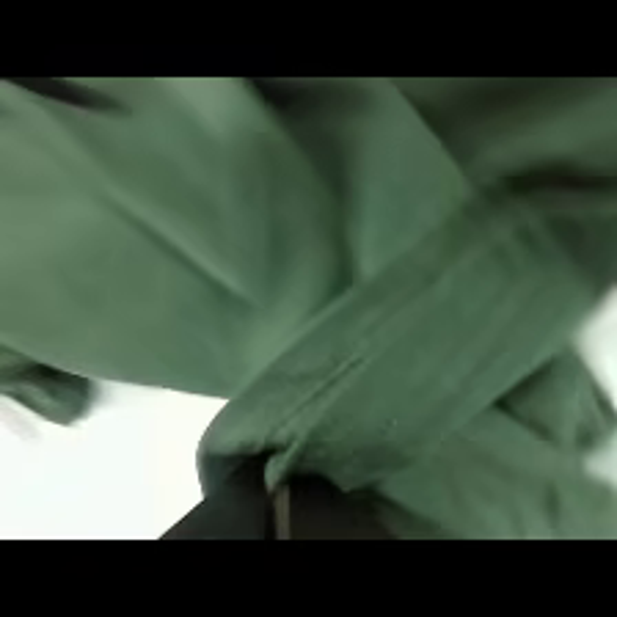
**Point (601,367) vs point (218,502): is the first one farther from the camera? Answer in JSON.**
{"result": true}

**Which object lies further away from the lens, point (298,508) or point (596,331)? Answer in JSON.**
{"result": "point (596,331)"}

**How far away from the viewer does point (615,387) sit? Use mm. Answer in JSON.**
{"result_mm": 206}

**I need the actual distance from point (298,508) to point (615,387), not the on-screen one. Use mm. Answer in JSON.**
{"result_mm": 122}

**What is the distance between point (596,331) and point (601,367), measured point to point? Use mm. Answer in JSON.**
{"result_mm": 12}

